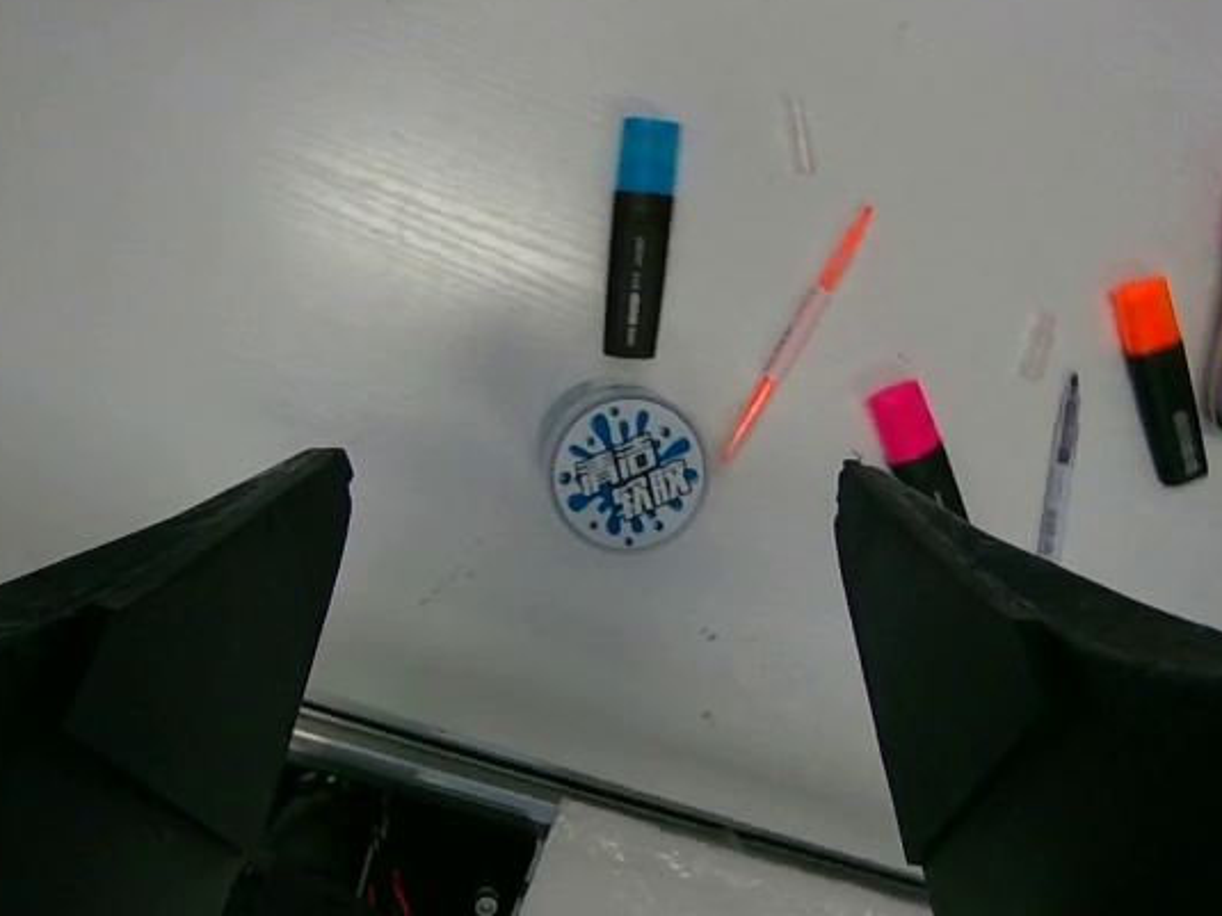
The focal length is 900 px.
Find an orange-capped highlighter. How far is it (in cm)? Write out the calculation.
Location: (1150, 327)
Edge pixels: (1136, 281), (1186, 480)
Size in pixels = sqrt((1186 - 1136)^2 + (480 - 281)^2) = 205 px
Physical size ≈ 10.3 cm
Distance from the camera = focal length * physical size / size in pixels = 900 * 10.3 / 205 = 45.2 cm
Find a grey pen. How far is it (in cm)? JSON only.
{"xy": [1067, 426], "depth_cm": 44.2}
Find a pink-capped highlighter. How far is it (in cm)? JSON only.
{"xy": [914, 453], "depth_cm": 41.7}
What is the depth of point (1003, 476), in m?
0.440
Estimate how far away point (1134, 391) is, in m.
0.445
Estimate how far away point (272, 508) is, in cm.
11.8
